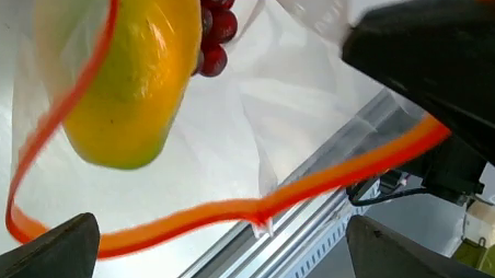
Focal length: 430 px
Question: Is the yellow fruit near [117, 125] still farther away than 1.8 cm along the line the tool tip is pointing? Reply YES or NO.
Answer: YES

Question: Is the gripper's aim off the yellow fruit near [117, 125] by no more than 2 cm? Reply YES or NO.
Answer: NO

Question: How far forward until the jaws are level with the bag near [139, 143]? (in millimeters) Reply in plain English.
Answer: Along the tool axis, the bag near [139, 143] sits beyond the tool tip by 46 mm.

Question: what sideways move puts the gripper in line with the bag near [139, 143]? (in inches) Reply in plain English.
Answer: Measured sideways from the fingers, the position of the bag near [139, 143] is 1.5 in left.

